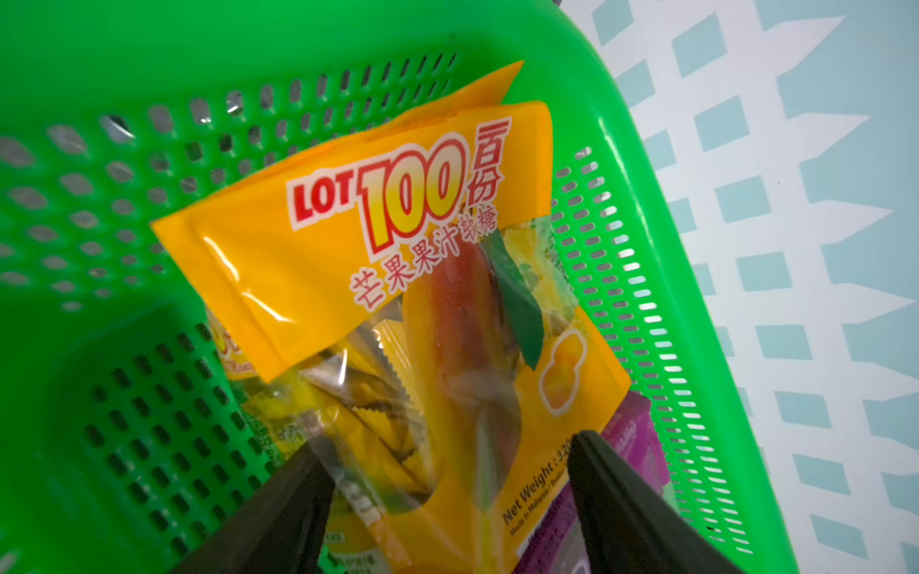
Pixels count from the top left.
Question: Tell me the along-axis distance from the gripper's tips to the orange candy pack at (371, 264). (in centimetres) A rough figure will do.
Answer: ~3cm

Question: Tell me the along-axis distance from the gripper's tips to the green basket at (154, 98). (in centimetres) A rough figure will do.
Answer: ~2cm

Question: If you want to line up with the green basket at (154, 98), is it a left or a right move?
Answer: Left

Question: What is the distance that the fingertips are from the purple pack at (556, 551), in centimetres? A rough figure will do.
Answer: ~7cm

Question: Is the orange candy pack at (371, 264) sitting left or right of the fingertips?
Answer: Left

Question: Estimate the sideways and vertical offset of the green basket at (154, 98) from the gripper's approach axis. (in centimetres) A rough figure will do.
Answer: Left 7cm, then up 9cm

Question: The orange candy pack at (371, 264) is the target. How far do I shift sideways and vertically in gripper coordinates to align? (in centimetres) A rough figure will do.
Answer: Left 3cm, then up 5cm

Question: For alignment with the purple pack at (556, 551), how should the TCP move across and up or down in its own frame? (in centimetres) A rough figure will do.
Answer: Right 4cm, then down 6cm

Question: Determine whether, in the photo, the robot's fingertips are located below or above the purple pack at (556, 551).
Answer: Above

